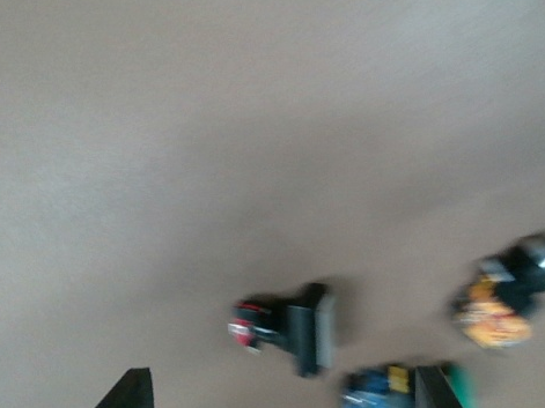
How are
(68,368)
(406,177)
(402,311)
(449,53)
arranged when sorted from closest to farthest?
(449,53), (406,177), (402,311), (68,368)

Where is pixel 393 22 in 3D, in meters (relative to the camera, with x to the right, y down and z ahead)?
(0.066, -0.099, 0.240)

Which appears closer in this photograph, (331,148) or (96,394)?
(331,148)

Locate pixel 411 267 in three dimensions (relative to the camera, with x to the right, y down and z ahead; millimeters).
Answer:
(86, 40, 271)

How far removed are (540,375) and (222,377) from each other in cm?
21.3

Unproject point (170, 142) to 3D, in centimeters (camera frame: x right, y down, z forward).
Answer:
(-6.1, -3.7, 28.0)

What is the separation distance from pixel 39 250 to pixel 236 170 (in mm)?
149

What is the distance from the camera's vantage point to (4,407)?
0.351 m

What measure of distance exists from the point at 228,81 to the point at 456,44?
0.425ft

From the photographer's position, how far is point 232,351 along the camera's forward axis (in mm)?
308

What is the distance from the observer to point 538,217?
250 millimetres

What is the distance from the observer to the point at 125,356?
0.323 metres

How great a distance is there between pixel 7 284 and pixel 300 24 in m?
0.264

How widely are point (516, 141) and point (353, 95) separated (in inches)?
3.80

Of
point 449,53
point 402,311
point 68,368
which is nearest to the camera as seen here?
point 449,53

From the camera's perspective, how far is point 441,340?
279mm

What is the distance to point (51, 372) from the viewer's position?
33.7cm

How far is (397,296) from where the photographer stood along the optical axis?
278 mm

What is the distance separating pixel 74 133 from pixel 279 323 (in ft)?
0.569

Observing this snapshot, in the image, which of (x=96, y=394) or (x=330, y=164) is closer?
(x=330, y=164)

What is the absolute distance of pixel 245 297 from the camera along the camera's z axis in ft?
0.969

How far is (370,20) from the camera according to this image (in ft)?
0.796

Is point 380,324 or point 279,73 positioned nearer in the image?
point 279,73
